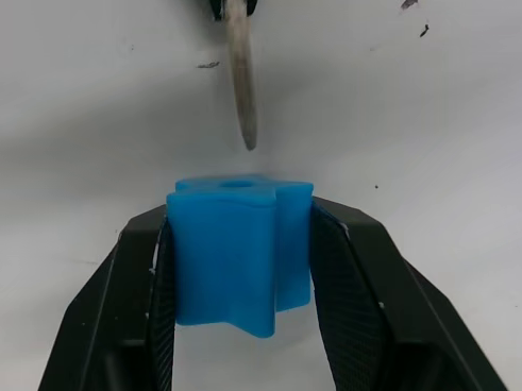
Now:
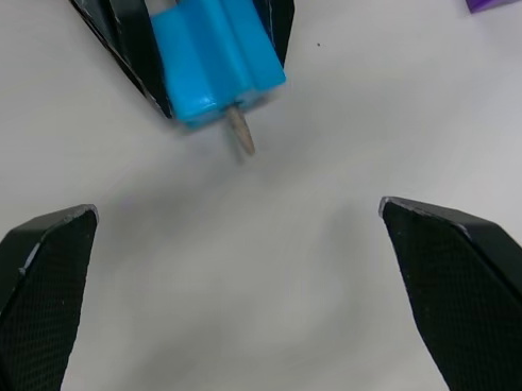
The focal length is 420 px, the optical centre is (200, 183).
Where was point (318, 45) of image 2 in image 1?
[377, 181]
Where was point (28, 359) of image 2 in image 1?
on the gripper
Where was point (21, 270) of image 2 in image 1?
on the gripper
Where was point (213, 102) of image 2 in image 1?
moved
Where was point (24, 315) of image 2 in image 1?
on the gripper
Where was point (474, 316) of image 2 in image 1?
on the gripper
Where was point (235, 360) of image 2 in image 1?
out of view
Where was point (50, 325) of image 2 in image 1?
on the gripper
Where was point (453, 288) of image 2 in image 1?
on the gripper
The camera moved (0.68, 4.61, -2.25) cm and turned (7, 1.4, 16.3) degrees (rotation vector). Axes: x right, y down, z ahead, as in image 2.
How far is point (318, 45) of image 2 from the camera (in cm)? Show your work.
Same point in image 1: (377, 181)
Lens distortion: small
With the camera's turn undone = (377, 181) rotated by (-7, -1.4, -16.3) degrees = (365, 184)
Shift in y = 184 - 45 = 139 px
Pixels from centre = 184 - 183 = 1 px
Depth = (focal length * move down - pixels from centre * move ahead) / shift = (420 * 4.61 - 1 * (-2.25)) / 139 = (1936.2 - (-2.25)) / 139 = 1938.45 / 139 = 13.9 cm
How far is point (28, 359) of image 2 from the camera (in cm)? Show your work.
Same point in image 1: it moves with the camera, so can't triangulate
Estimated depth: about 6.3 cm
